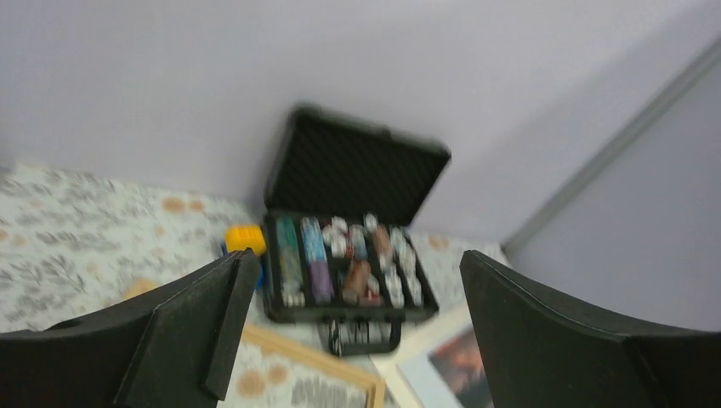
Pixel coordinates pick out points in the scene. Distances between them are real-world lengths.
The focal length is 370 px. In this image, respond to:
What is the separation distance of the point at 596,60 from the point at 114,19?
81.1cm

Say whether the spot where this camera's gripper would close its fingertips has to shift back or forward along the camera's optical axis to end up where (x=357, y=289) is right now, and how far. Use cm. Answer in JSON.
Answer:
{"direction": "forward", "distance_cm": 46.2}

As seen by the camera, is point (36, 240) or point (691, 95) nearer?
point (36, 240)

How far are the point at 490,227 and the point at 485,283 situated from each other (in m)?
0.957

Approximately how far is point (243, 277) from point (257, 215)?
0.630 meters

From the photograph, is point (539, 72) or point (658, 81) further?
point (658, 81)

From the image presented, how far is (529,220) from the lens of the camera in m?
1.041

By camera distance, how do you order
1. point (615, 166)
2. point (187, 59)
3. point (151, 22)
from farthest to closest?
point (615, 166)
point (187, 59)
point (151, 22)

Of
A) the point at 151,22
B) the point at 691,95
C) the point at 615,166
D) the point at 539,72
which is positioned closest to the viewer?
the point at 151,22

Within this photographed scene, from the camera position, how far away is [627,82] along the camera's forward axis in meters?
0.756

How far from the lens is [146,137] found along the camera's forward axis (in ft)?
1.982

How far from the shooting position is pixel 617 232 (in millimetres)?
852

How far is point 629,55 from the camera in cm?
70.9

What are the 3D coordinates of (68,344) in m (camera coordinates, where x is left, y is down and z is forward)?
(0.045, 0.021, 0.055)

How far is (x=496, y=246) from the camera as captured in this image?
3.553 feet

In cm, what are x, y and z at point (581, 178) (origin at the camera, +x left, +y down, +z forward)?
(-56.1, -7.5, 93.1)

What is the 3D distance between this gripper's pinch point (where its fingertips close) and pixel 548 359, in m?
0.083

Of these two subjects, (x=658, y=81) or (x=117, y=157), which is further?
(x=658, y=81)

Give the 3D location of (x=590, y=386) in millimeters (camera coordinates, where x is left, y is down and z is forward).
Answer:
(-42, 33, 66)

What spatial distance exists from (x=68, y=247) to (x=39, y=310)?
0.338 feet

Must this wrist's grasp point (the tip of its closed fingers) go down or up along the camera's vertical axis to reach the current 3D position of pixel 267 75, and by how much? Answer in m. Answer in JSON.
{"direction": "up", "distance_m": 0.228}

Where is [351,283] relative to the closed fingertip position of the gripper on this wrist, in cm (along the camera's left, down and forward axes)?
(1.6, 10.8, 46.7)

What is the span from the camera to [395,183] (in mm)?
739

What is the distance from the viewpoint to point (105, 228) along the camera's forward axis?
1.891ft

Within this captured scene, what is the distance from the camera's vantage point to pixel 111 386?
2.54 inches

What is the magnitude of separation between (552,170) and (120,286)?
931mm

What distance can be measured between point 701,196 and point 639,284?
215mm
